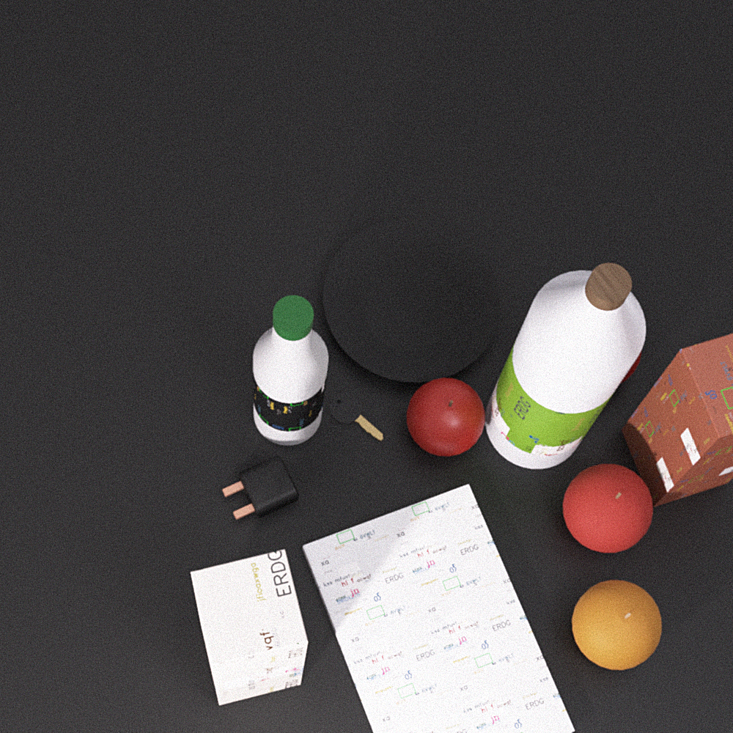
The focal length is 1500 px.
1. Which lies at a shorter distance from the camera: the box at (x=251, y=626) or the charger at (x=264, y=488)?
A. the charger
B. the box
B. the box
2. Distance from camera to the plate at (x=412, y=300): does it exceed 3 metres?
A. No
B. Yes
A. No
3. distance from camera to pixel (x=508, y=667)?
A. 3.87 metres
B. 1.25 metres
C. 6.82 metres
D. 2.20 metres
B. 1.25 metres
